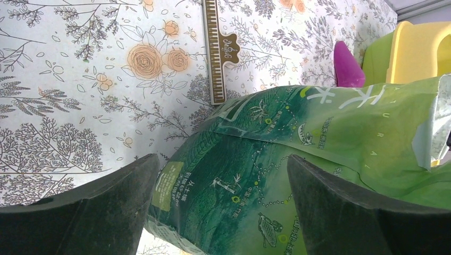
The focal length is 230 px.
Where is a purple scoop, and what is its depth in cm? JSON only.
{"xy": [350, 74], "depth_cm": 47.9}
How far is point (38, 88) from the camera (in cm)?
20.8
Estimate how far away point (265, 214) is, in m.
0.15
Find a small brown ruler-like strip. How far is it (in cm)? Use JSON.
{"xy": [223, 47], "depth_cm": 31.2}
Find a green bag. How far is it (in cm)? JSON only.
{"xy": [368, 132], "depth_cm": 14.6}
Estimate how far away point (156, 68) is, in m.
0.27
